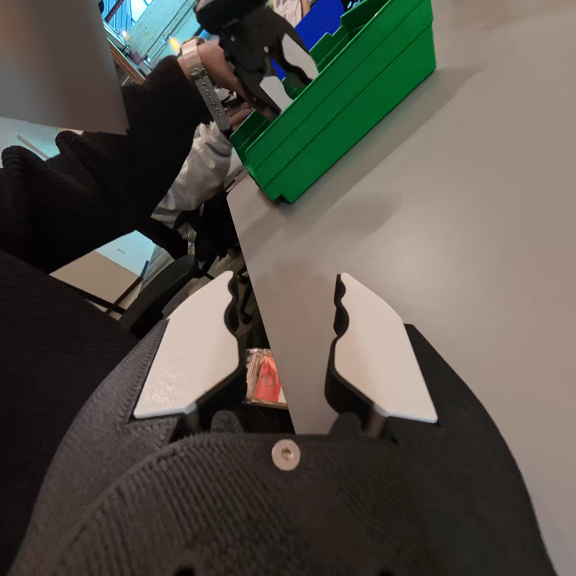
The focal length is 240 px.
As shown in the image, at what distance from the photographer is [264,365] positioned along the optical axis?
1.061ft

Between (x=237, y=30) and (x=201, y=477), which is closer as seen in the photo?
(x=201, y=477)

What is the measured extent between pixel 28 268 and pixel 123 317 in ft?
0.608

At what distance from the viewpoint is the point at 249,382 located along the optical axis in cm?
32.1

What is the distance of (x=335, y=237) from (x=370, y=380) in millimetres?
217

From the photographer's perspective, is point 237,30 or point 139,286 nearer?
point 237,30

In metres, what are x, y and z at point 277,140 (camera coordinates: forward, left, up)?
(0.312, 0.013, 0.191)

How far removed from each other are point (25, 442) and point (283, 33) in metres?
0.497

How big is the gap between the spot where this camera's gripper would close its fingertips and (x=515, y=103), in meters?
0.264

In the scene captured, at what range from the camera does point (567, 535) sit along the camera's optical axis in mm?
90

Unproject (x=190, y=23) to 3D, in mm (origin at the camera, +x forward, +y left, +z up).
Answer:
(4528, 1835, 4949)

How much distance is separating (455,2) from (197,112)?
1.560 ft

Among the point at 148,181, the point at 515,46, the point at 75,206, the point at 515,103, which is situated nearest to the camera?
the point at 515,103

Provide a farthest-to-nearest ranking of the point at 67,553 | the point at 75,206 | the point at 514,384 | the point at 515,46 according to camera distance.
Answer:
the point at 75,206 > the point at 515,46 > the point at 514,384 > the point at 67,553

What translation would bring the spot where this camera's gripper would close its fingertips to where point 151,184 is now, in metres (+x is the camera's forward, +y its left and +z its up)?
(0.231, 0.213, 0.154)

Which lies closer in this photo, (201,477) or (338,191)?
(201,477)

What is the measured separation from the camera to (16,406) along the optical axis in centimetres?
18.0

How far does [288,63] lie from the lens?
0.326m

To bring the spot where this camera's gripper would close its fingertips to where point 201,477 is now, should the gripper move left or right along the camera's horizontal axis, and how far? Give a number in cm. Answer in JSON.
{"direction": "left", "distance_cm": 1.7}

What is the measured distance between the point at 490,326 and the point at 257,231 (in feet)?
1.108

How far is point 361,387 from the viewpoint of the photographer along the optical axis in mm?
69

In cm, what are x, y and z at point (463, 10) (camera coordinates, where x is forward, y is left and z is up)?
(37.4, -27.1, 42.9)

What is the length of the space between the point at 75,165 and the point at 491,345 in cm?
48.0

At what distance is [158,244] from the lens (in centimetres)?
106.6

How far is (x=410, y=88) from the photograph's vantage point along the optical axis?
33.0cm

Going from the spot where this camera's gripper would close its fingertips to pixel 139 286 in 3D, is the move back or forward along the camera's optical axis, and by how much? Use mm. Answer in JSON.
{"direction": "forward", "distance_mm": 3656}

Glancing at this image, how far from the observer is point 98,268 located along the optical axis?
3319 mm
